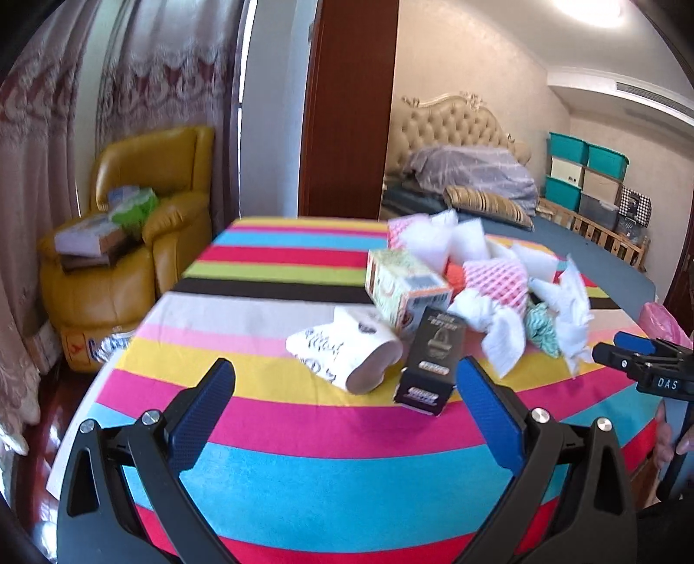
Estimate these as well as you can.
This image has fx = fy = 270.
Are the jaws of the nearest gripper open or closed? Wide open
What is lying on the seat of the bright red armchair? The armchair is mustard yellow rather than red, and it has books or boxes and a green packet on its seat.
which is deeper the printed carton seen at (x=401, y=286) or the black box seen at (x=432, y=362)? the printed carton
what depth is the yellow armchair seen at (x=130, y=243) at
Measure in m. 0.849 m
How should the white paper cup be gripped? Close on it gently, since thin paper can easily be crushed.
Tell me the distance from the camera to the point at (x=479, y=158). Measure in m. 1.653 m
